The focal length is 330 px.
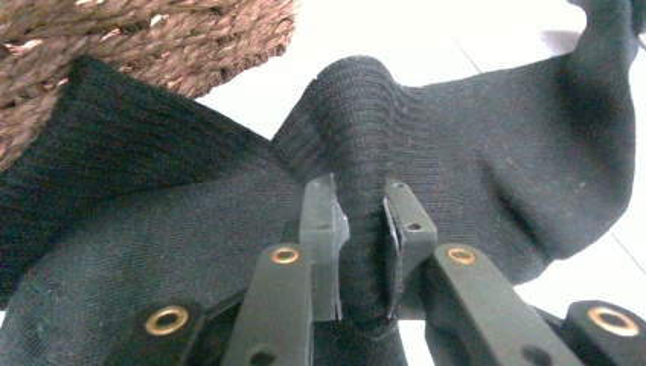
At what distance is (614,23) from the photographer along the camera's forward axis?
0.139m

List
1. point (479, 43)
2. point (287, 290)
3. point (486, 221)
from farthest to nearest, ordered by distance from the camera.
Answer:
point (479, 43), point (486, 221), point (287, 290)

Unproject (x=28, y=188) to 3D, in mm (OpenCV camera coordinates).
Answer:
(-63, 1, 69)

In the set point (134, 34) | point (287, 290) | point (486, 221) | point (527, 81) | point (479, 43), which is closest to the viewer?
point (287, 290)

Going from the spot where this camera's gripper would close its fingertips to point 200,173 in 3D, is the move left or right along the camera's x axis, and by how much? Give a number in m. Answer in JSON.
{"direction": "left", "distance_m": 0.043}

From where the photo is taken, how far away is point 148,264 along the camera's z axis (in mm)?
79

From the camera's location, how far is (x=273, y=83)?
0.126m

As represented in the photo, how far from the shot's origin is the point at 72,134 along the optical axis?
69mm

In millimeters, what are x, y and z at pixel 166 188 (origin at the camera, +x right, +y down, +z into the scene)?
(-42, 1, 89)

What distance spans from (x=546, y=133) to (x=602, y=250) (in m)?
0.064

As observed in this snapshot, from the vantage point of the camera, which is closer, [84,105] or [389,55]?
[84,105]

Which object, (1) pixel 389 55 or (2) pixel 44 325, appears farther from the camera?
(1) pixel 389 55

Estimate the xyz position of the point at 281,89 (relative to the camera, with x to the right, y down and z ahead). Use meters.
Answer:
(-0.016, -0.036, 0.127)

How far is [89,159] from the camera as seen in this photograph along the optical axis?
7.3cm

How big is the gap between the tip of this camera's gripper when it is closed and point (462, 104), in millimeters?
56

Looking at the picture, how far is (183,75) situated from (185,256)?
54 mm

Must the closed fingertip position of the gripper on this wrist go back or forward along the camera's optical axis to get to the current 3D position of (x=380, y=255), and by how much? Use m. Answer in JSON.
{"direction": "back", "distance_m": 0.033}

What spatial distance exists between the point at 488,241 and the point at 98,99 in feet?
0.369

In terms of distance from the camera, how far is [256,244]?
8.5cm

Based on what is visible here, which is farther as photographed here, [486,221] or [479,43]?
[479,43]

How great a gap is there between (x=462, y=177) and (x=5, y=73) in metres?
0.120

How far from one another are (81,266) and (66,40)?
49 mm

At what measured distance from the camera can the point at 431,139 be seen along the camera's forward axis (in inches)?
4.46

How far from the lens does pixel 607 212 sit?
4.91 inches

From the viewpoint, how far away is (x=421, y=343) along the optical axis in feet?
0.329

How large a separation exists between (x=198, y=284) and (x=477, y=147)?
0.099 metres

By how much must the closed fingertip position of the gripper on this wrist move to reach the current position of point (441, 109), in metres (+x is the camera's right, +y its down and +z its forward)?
(0.033, -0.034, 0.005)
